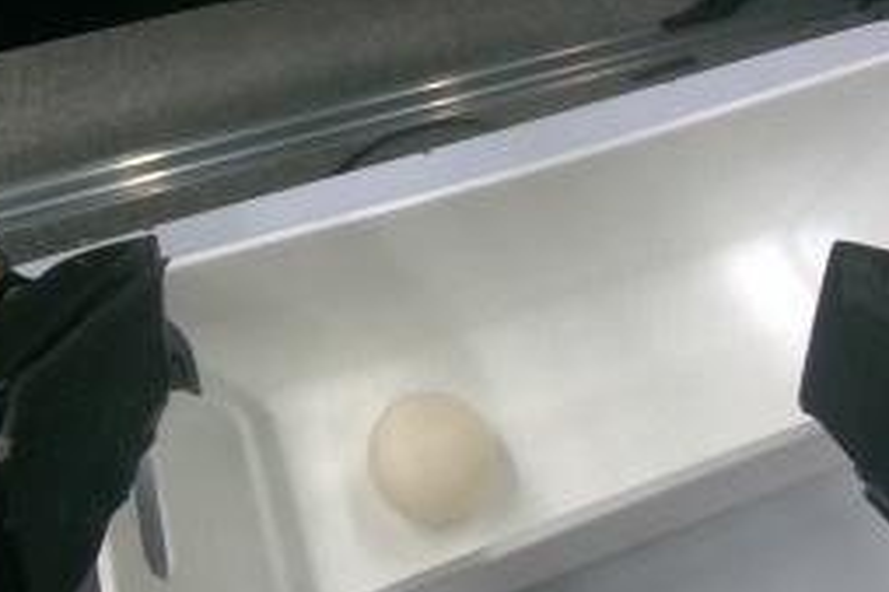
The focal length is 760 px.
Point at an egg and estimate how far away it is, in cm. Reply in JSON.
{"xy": [432, 457], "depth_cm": 26.6}
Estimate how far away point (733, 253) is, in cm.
30.2
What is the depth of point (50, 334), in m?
0.07
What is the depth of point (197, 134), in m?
1.26
